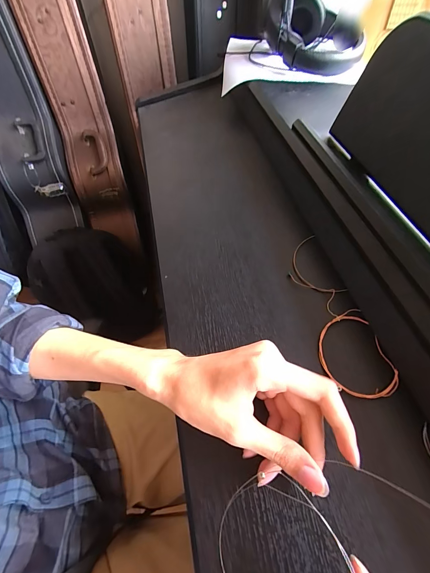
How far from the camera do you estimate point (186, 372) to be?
21.7cm

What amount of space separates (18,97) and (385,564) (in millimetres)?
1124

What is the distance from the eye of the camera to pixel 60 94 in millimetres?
812

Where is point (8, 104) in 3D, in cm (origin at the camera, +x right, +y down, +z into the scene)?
(-56.9, -50.2, 76.6)

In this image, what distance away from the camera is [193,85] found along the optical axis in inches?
23.56

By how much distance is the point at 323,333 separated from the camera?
10.49 inches

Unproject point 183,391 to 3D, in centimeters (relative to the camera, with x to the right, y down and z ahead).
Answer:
(-2.3, 7.8, 20.6)

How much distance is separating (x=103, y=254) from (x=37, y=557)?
72.1cm

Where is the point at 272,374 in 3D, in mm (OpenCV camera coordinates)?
(39, 59, 185)

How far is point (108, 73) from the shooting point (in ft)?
3.363

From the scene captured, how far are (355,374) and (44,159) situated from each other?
3.071 feet

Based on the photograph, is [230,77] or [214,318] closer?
[214,318]

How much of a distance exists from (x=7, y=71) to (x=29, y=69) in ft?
0.183

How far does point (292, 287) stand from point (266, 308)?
42mm

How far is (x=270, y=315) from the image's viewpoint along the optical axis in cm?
28.6

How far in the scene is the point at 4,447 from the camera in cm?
34.0

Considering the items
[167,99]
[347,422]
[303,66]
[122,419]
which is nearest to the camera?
[347,422]

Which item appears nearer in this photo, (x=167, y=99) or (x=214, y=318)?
(x=214, y=318)

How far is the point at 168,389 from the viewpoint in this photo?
21.4cm

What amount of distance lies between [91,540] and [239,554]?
0.731 feet

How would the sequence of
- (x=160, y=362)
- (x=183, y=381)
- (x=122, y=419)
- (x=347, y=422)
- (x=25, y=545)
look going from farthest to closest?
(x=122, y=419) > (x=25, y=545) > (x=160, y=362) > (x=183, y=381) > (x=347, y=422)

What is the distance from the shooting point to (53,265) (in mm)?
860
